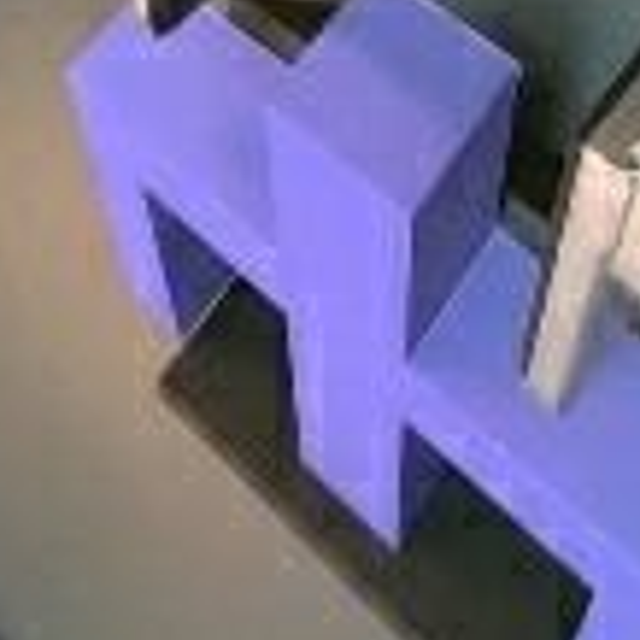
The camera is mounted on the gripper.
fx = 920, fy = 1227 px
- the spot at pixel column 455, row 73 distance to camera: 151 mm
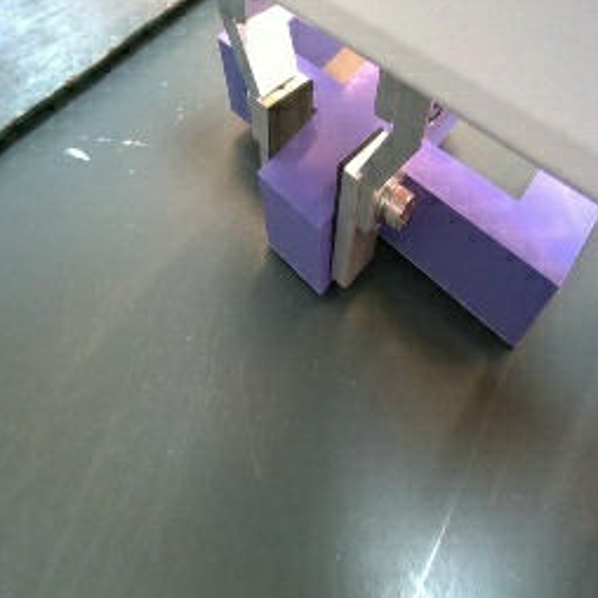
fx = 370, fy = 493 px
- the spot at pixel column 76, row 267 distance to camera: 163 mm
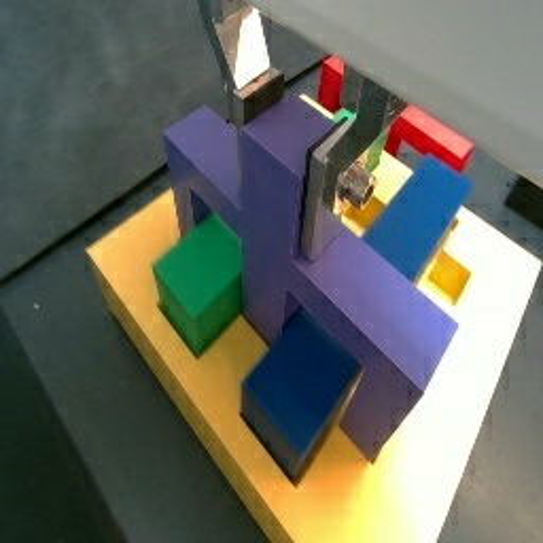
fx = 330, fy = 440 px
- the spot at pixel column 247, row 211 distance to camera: 151 mm
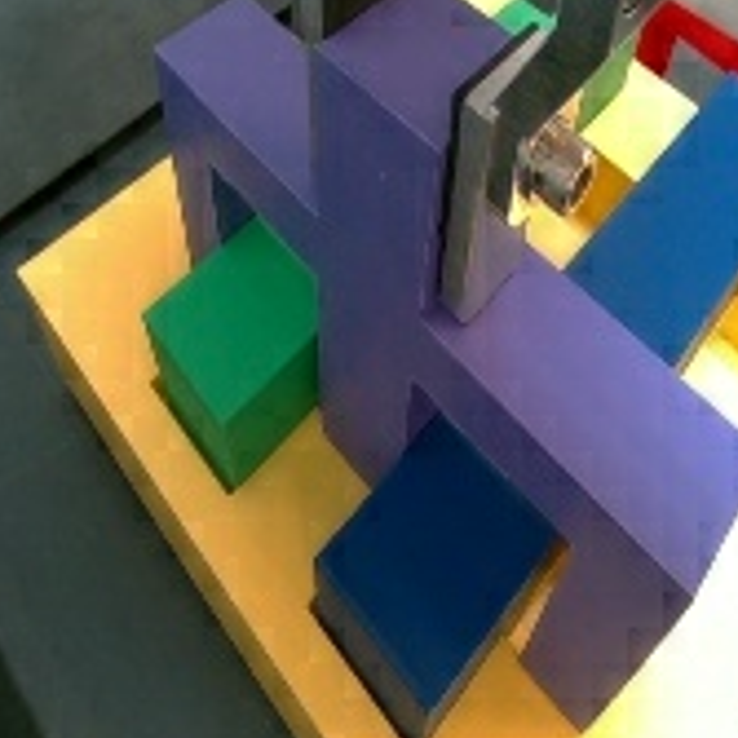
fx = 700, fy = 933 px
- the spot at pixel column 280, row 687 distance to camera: 190 mm
